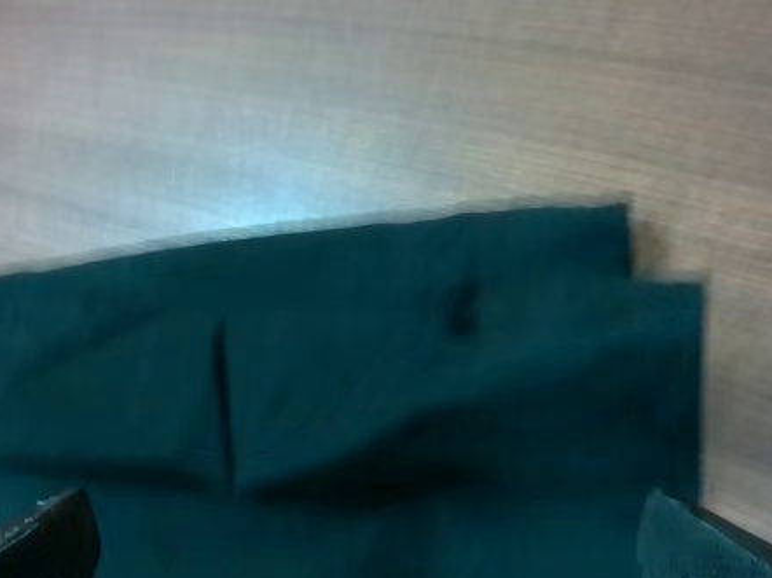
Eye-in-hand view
### how much to nudge the hand left or right for the dark green garment at (x=364, y=412)
Give it in centimetres.
I'd say 0.7 centimetres to the left.

### Please estimate how far the dark green garment at (x=364, y=412) lies ahead of the gripper tips along its pointing axis. Give it in centimetres.
Something like 11.1 centimetres.

